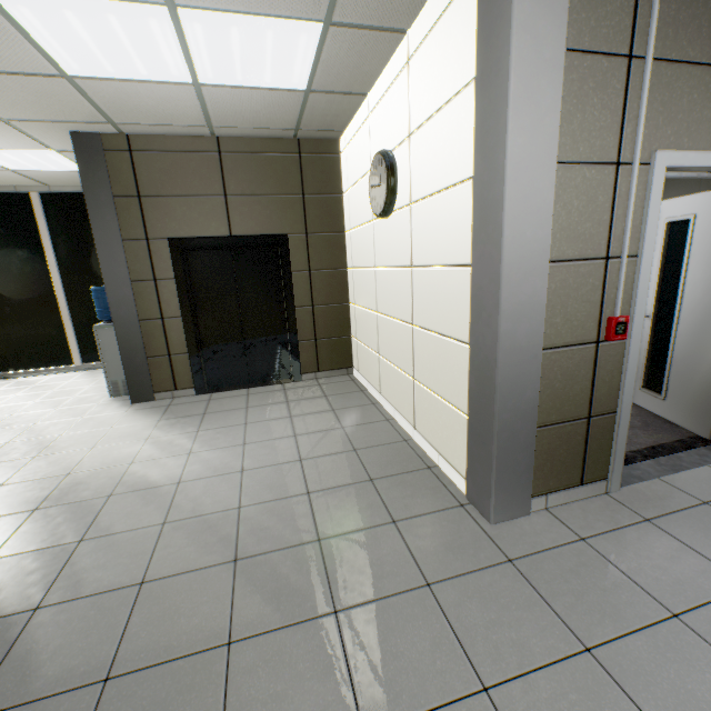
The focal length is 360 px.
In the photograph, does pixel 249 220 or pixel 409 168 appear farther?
pixel 249 220

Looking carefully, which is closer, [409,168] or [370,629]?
[370,629]

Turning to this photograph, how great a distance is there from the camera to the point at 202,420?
4145 mm

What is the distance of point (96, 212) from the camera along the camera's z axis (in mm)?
4238

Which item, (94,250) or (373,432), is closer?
(373,432)

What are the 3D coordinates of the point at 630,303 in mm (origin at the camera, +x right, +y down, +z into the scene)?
(1698, -319, 2195)

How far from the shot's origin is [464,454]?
8.33 feet

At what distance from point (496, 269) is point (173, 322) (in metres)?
4.26

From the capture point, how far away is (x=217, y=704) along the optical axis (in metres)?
1.41

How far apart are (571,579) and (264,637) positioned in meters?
1.57

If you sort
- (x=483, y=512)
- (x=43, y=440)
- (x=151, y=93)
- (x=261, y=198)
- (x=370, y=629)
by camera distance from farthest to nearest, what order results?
(x=261, y=198) → (x=43, y=440) → (x=151, y=93) → (x=483, y=512) → (x=370, y=629)

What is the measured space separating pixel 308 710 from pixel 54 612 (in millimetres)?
1452

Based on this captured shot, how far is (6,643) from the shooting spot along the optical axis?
1696 millimetres

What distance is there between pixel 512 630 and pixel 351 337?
4192 millimetres

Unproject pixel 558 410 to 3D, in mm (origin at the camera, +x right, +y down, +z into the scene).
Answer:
(1277, 346, 2238)

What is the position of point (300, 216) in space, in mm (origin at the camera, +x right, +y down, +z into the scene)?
(-752, -1907, 4863)

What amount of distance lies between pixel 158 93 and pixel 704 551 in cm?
532

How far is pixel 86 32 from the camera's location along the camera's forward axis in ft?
7.96

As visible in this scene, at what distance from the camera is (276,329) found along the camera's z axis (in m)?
5.24

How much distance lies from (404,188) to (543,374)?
6.17 feet

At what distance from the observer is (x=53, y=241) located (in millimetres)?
6555

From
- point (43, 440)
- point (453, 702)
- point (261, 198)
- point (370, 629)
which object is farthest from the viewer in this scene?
point (261, 198)

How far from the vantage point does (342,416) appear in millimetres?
4039
